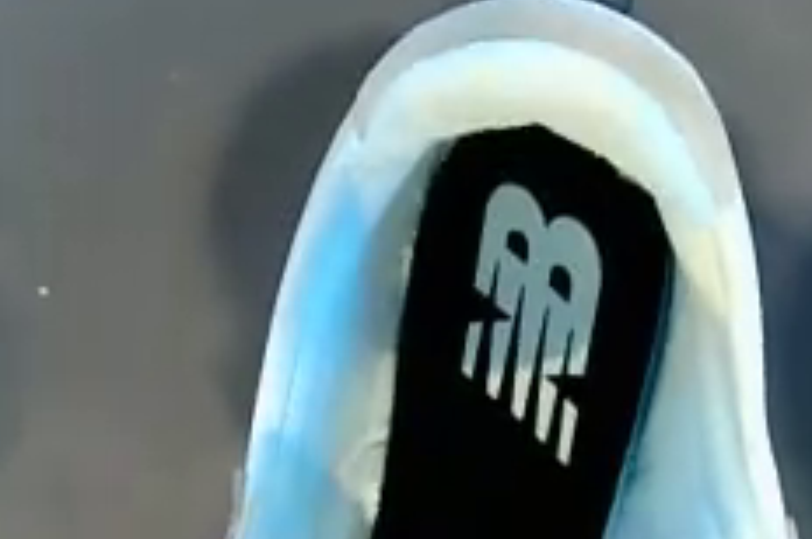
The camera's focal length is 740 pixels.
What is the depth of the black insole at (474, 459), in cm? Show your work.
Actual size ≈ 5.3 cm
Opposite edges: (389, 450), (622, 477)
Apparent size = √((622 − 389)² + (477 − 450)²) = 235 px
Distance from the camera = focal length × actual size / apparent size = 740 × 5.3 / 235 = 16.7 cm
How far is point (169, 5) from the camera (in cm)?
19.5
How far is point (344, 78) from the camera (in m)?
0.198
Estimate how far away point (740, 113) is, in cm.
19.8
